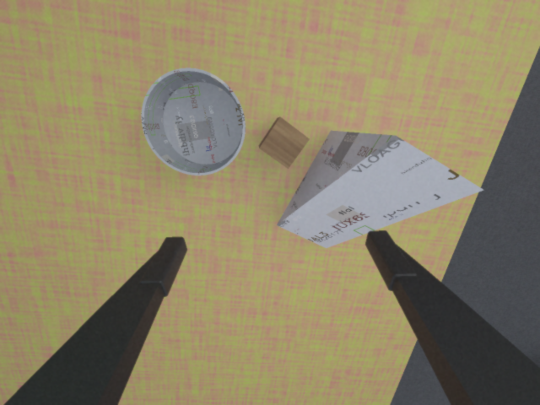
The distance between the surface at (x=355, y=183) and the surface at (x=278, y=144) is 8.0 centimeters.
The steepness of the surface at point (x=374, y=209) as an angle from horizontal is 45 degrees.
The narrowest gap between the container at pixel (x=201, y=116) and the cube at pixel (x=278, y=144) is 1.6 centimeters.
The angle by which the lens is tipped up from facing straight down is 19 degrees.
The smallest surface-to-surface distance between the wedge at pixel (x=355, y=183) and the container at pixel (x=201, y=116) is 7.7 centimeters.
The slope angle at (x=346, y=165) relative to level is 90 degrees.
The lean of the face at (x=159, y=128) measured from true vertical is 5 degrees.
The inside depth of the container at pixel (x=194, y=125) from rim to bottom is 3.6 centimeters.
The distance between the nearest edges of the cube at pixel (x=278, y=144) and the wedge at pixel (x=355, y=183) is 2.3 centimeters.
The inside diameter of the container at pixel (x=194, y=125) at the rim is 8.3 centimeters.
